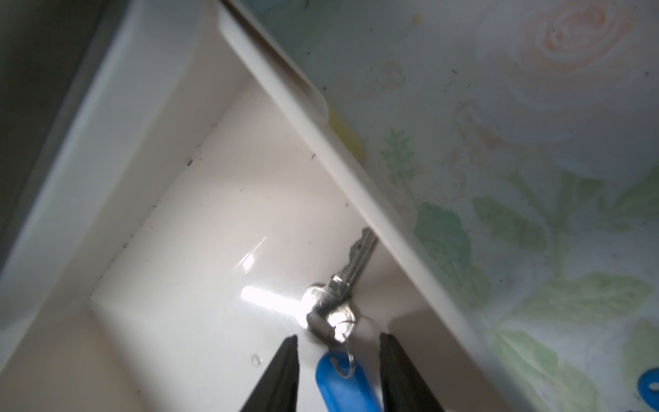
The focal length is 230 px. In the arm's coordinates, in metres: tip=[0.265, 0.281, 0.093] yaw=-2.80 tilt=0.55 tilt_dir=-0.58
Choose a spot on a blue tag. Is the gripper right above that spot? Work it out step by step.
Blue tag: pixel (342, 381)
Spot straight below the gripper: (338, 337)
Offset right in the picture ≈ 0.003 m
Offset up in the picture ≈ -0.015 m
Picture right, in the arm's axes = (cos(yaw), sin(yaw)) = (cos(-2.80), sin(-2.80)) = (-0.942, -0.335)
Picture up, in the arm's axes = (-sin(yaw), cos(yaw)) = (0.335, -0.942)
Move = offset right × picture right + offset up × picture up = 0.003 × (-0.942, -0.335) + (-0.015) × (0.335, -0.942) = (-0.008, 0.013) m
Goal = tip + move = (0.265, 0.281) + (-0.008, 0.013) = (0.257, 0.294) m
Length of the move = √((-0.008)² + 0.013²) = 0.015 m
Lined up (within 0.02 m)? 0.015 < 0.02, so yes
